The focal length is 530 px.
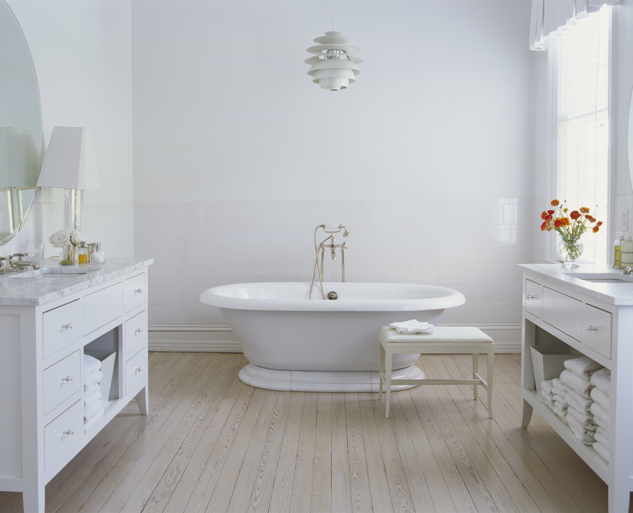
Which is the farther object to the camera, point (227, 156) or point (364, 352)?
point (227, 156)

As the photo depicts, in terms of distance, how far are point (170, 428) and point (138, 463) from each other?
413 millimetres

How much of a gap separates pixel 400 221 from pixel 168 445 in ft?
8.53

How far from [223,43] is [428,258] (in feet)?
8.11

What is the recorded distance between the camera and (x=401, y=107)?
440 cm

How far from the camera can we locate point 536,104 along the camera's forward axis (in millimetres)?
4359

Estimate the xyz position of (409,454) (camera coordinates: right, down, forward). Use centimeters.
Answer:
(45, 97, 262)

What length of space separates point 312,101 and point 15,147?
7.74 ft

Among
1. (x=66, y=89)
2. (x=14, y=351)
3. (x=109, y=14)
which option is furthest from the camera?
(x=109, y=14)

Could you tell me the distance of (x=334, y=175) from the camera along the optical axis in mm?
4457

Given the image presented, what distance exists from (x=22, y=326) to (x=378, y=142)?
127 inches

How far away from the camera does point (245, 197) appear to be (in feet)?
14.7

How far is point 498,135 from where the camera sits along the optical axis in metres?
4.41

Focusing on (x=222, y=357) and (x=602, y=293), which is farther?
(x=222, y=357)

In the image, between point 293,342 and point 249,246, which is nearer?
point 293,342

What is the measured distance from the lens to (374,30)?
172 inches

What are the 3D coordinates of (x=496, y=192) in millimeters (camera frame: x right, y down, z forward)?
(1500, -535, 4449)

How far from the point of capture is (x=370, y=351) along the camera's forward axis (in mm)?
3479

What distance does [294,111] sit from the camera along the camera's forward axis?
442 centimetres

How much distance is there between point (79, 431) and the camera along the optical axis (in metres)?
2.24

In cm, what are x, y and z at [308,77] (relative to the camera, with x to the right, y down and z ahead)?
(-6, -147, 438)

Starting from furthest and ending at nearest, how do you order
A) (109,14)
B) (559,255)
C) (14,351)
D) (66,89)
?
(109,14) → (66,89) → (559,255) → (14,351)

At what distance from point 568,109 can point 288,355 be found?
2634 millimetres
